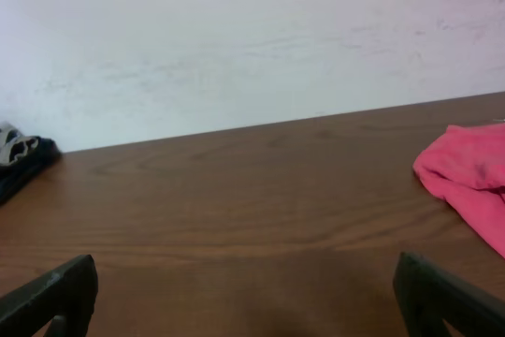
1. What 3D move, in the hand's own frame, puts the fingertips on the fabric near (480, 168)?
Right: 28.4 cm, down: 8.1 cm, forward: 25.9 cm
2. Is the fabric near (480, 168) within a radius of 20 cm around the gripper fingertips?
Nope
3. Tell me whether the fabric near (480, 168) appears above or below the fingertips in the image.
Above
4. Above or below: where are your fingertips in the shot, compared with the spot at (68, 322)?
Above
